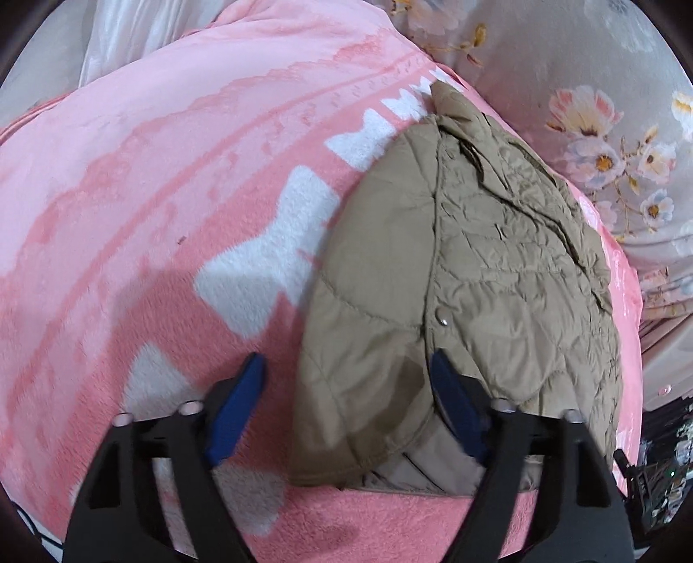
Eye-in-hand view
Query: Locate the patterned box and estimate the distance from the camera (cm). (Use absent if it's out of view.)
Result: absent
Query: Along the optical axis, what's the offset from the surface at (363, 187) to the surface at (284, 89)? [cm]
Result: By about 3.7 cm.
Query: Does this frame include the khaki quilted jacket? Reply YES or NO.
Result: YES
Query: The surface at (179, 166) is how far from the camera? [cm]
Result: It's roughly 13.9 cm from the lens.
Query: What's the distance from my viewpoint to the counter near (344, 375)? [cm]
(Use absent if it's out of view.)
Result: absent
